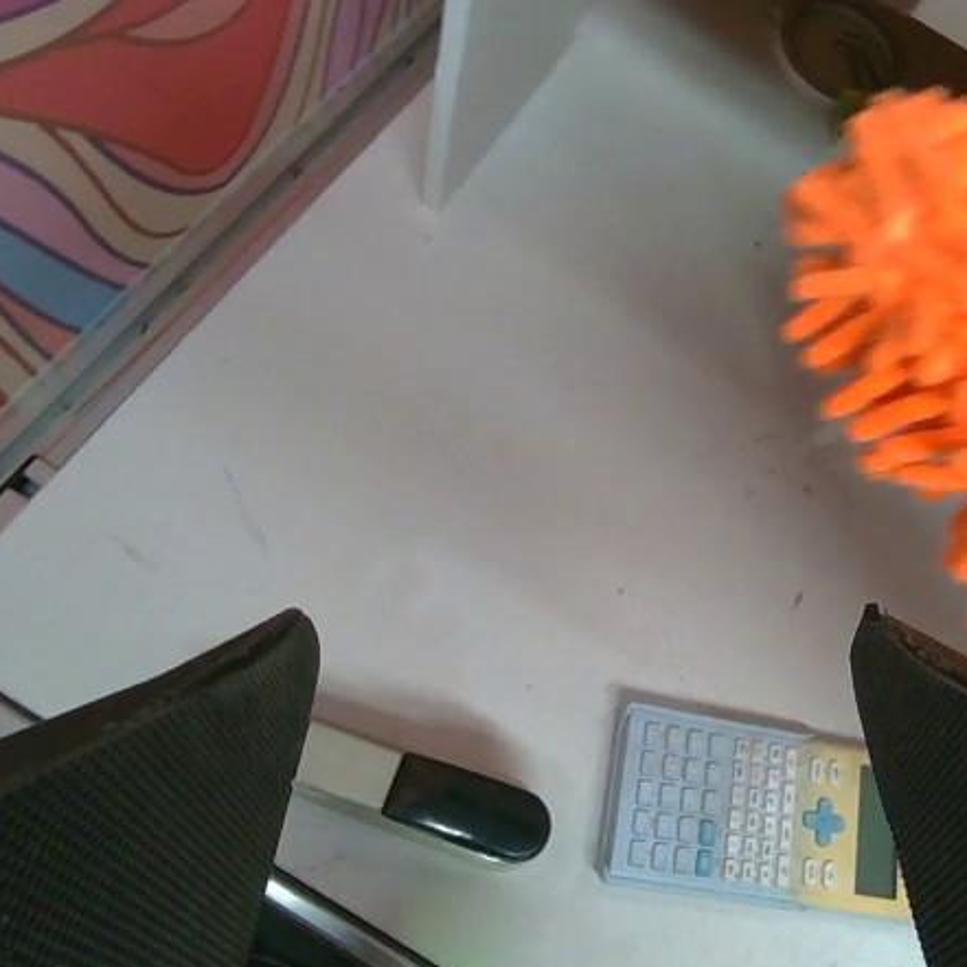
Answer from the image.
Where's the calculator located at (x=746, y=810) relative to the claw, left or right?
Answer: Right, as far as I can tell.
How far in front of the tool tip does the calculator located at (x=746, y=810) sit along the approach axis, ignoring sideways offset?
Answer: 7.1 cm forward.
